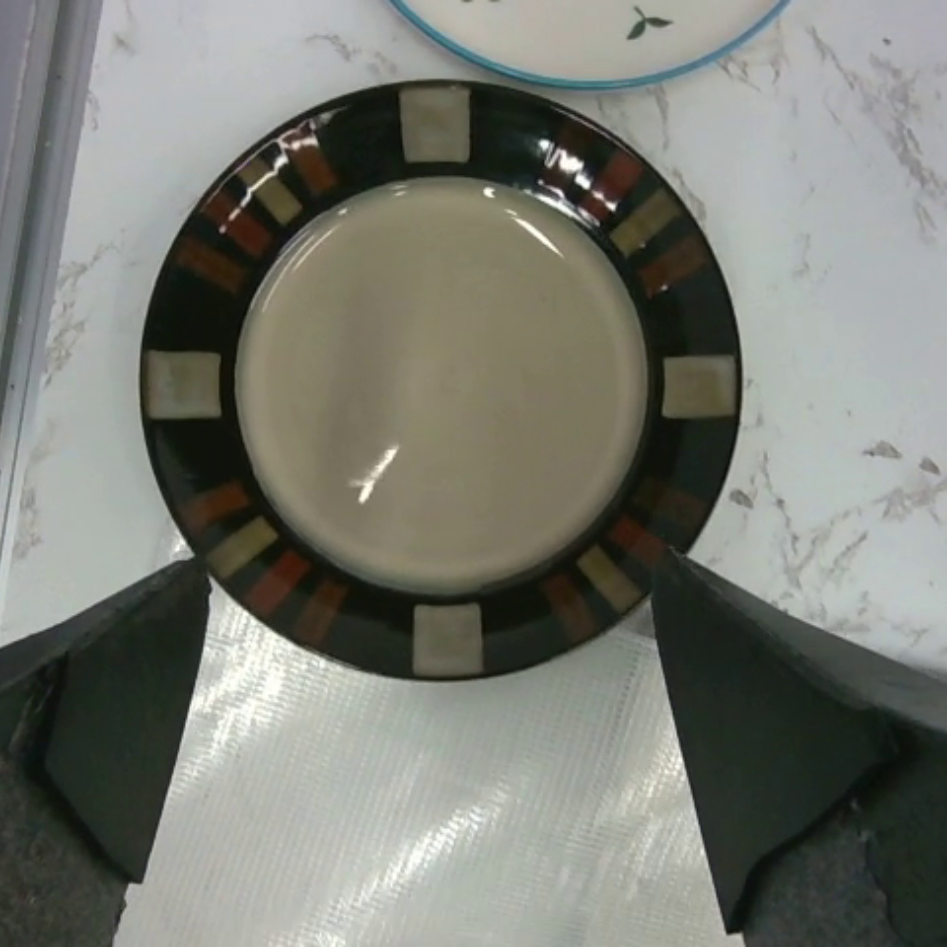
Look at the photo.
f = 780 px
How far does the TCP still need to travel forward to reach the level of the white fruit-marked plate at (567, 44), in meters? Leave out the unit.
0.248
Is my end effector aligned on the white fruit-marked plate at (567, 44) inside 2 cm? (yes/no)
no
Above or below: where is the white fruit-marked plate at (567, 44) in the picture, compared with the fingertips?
above
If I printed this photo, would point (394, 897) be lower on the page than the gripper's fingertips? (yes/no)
yes
